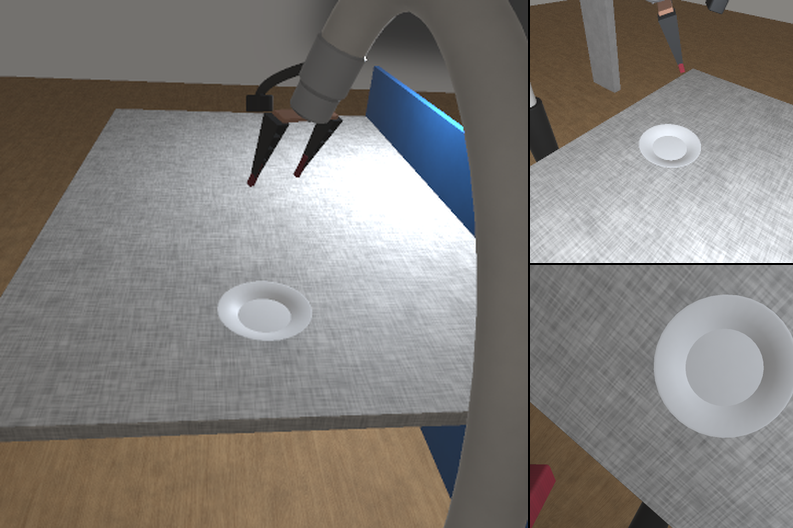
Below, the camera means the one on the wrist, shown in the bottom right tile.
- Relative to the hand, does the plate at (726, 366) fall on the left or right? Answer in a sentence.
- In the photo, the plate at (726, 366) is found to the right of the gripper.
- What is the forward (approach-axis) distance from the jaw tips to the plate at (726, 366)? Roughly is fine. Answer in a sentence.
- The fingertips would come level with the plate at (726, 366) after a forward move of 24 cm.
